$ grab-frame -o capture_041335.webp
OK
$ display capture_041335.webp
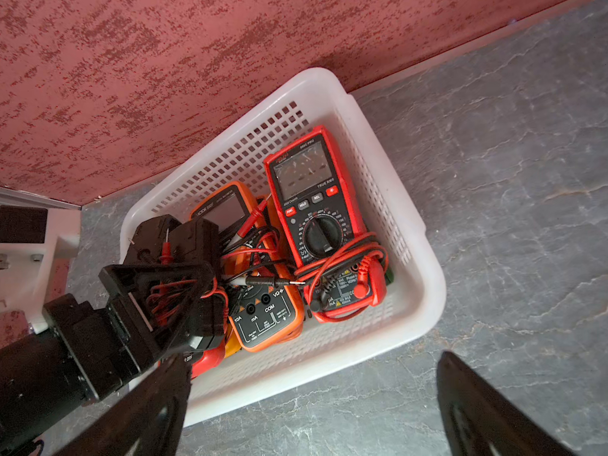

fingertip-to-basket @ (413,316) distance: 11.9 cm
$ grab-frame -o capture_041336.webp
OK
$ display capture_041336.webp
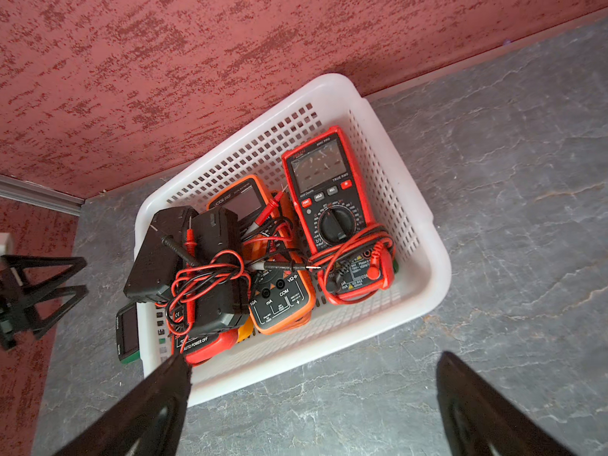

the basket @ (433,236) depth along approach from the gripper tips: 12.6 cm
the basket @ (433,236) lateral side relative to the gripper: Right
